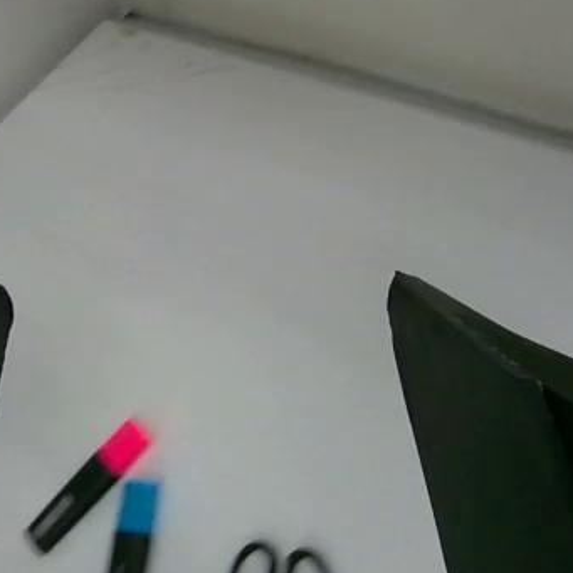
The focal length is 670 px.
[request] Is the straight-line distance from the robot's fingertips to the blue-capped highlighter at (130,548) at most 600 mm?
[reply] Yes
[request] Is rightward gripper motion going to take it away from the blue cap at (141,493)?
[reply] Yes
